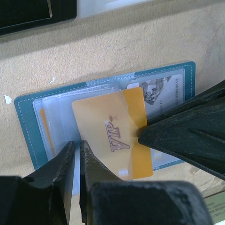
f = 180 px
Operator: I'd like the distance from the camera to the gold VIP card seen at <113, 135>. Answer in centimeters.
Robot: 14.8 centimeters
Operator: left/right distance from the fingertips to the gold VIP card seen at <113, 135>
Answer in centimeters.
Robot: 2.9 centimeters to the right
